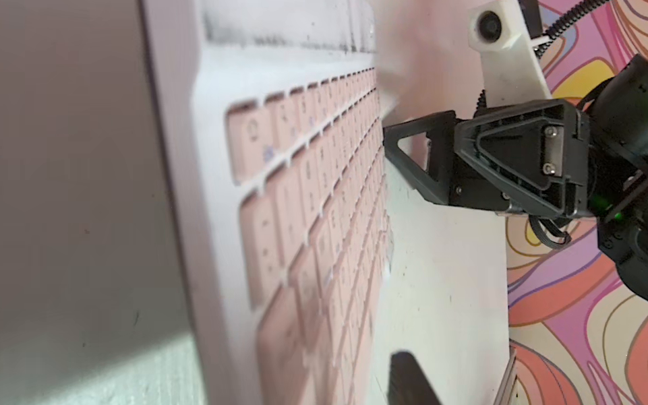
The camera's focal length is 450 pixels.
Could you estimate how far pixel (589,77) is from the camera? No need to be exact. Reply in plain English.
Roughly 27in from the viewpoint.
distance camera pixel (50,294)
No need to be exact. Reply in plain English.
Around 5in.
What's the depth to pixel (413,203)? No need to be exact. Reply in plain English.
Approximately 14in.
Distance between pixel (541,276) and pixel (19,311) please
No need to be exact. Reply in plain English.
Around 31in, point to point.
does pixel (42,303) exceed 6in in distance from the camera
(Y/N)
N.
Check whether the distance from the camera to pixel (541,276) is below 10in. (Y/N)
N.
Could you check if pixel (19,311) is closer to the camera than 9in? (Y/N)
Y.
